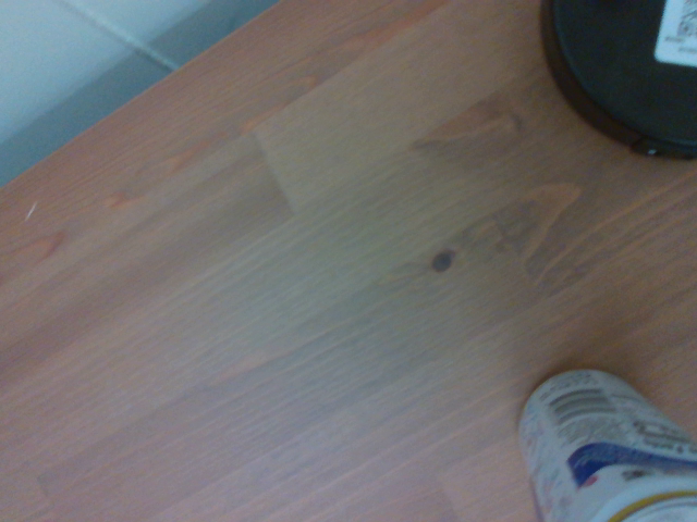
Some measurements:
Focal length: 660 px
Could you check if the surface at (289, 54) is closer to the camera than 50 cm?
yep

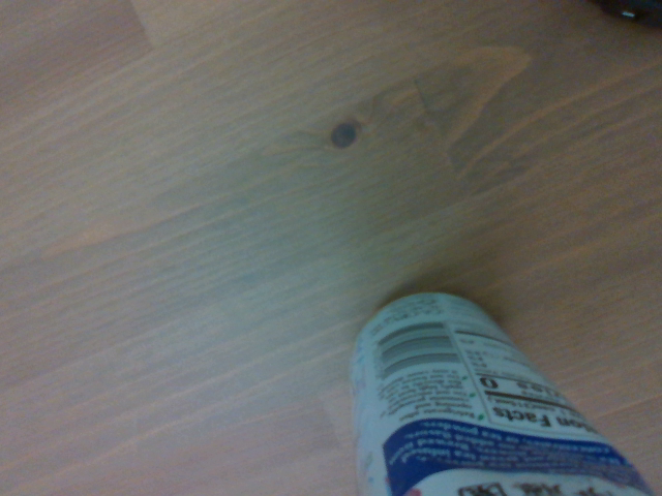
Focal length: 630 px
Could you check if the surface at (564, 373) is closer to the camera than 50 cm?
yep

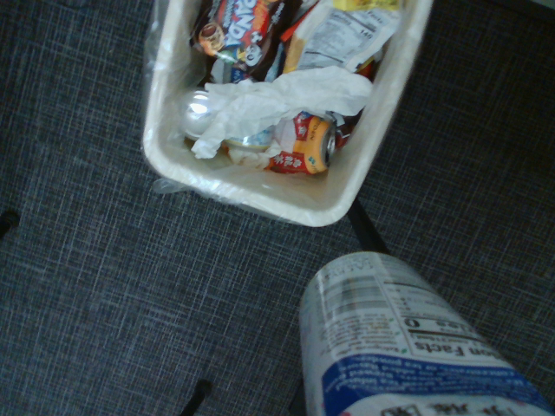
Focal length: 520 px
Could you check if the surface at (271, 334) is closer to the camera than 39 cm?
nope

